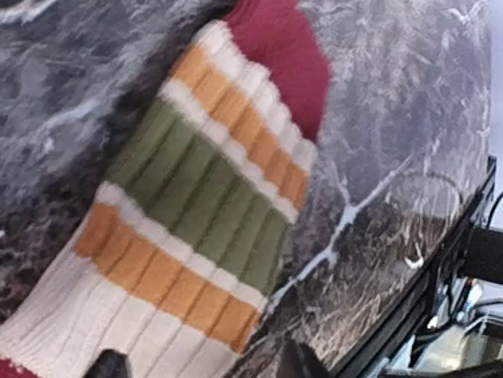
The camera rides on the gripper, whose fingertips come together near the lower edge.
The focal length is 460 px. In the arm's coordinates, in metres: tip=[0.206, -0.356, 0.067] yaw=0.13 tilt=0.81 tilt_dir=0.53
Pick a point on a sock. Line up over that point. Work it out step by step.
Sock: pixel (162, 278)
Going straight down, the gripper lands at: (84, 286)
Offset right in the image ≈ 0.027 m
Offset up in the image ≈ -0.004 m
Image right, in the arm's axes = (cos(yaw), sin(yaw)) = (cos(0.13), sin(0.13)) = (0.992, 0.130)
Image up, in the arm's axes = (-sin(yaw), cos(yaw)) = (-0.130, 0.992)
Move = offset right × image right + offset up × image up = 0.027 × (0.992, 0.130) + (-0.004) × (-0.130, 0.992) = (0.027, 0.000) m
Goal = tip + move = (0.206, -0.356) + (0.027, 0.000) = (0.233, -0.356) m
Length of the move = √(0.027² + 0.000²) = 0.027 m
Lined up before the move (within 0.02 m)? 0.027 ≥ 0.02, so no
